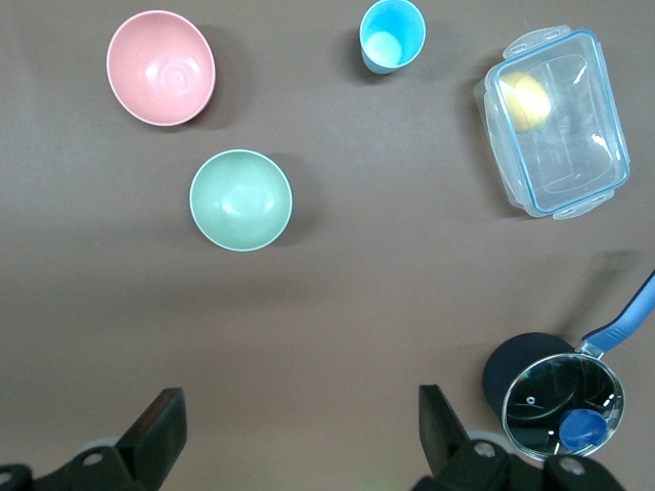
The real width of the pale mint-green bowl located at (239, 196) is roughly 0.141 m.
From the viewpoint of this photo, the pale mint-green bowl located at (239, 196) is 0.573 m away.
